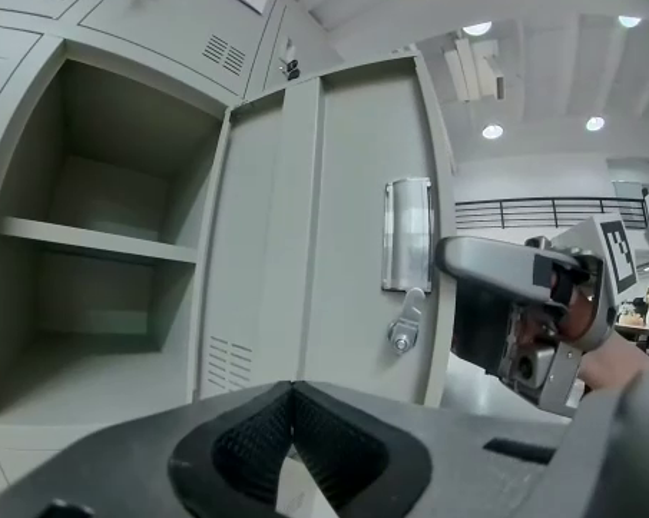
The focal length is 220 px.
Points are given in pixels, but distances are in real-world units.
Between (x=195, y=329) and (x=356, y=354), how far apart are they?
183 mm

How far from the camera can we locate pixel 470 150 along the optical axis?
5.26 m

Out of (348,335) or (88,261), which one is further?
(88,261)

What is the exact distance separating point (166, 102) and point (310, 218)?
0.28 m

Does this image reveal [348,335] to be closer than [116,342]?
Yes

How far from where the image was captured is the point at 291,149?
223 mm

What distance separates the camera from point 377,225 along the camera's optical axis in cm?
18.9

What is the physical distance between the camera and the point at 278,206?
21.7 cm

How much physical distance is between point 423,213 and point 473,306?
3.27 inches

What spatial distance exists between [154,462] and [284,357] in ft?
0.53

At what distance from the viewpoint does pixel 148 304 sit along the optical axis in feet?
1.51

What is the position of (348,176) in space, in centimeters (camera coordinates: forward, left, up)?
(20.6, -2.5, 7.9)

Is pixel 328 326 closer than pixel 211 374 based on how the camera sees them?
Yes

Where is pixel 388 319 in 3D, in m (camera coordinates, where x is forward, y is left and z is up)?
(0.173, -0.053, -0.049)

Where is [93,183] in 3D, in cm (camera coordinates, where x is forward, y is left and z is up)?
(34.0, 54.9, 20.3)

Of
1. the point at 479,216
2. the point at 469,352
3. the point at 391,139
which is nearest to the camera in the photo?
the point at 469,352

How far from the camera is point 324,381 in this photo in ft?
0.58

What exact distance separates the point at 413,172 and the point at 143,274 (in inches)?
24.82

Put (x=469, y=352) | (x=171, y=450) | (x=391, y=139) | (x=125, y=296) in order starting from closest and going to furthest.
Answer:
(x=171, y=450) → (x=469, y=352) → (x=391, y=139) → (x=125, y=296)

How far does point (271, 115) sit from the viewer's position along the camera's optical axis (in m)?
0.25

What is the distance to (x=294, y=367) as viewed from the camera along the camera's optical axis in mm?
181

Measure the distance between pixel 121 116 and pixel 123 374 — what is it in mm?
432

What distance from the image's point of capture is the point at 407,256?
17.6 centimetres
